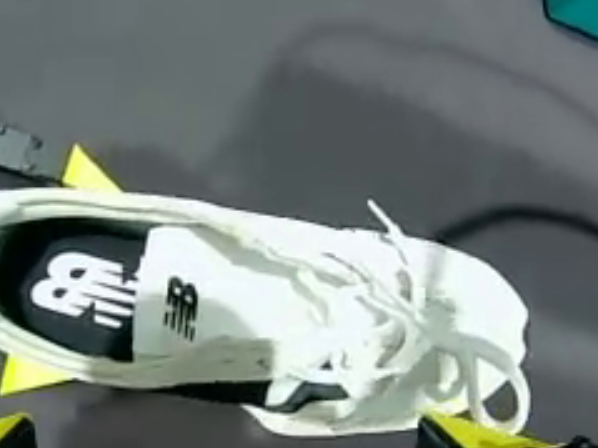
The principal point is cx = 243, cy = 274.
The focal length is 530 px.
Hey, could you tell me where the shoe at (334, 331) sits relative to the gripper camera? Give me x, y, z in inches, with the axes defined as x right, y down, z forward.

1.7, 1.5, 8.0

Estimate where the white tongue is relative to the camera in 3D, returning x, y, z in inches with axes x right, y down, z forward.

-0.3, 0.8, 7.6

